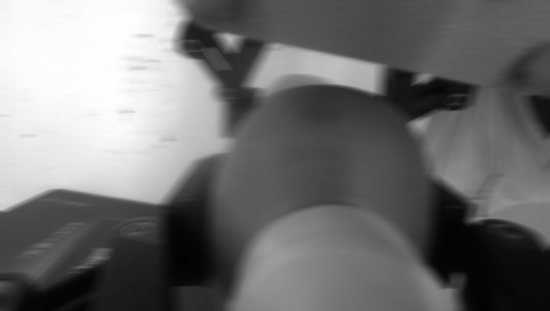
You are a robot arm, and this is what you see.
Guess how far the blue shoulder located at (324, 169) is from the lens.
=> Along the camera's viewing axis, the blue shoulder located at (324, 169) is 6.5 centimetres out.
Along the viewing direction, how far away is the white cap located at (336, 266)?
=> The white cap located at (336, 266) is at a depth of 4.6 centimetres.
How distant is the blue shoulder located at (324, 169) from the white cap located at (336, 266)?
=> Going straight from the white cap located at (336, 266) to the blue shoulder located at (324, 169) covers 2.4 centimetres.
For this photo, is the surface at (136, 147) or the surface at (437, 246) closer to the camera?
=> Looking at the surface at (136, 147) and the surface at (437, 246), what sits nearer the lens is the surface at (437, 246).
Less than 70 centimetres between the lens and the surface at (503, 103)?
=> yes
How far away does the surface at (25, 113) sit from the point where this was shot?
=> From the lens, the surface at (25, 113) is about 29.7 centimetres away.
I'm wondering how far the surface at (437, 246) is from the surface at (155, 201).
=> The distance from the surface at (155, 201) to the surface at (437, 246) is 30.1 centimetres.
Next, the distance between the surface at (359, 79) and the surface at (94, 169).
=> Taking depth into account, the surface at (359, 79) and the surface at (94, 169) are 30.0 centimetres apart.
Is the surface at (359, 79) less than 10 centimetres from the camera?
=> no
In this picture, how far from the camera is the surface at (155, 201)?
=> Looking through the camera, the surface at (155, 201) is about 31.6 centimetres away.
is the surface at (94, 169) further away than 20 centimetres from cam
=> yes
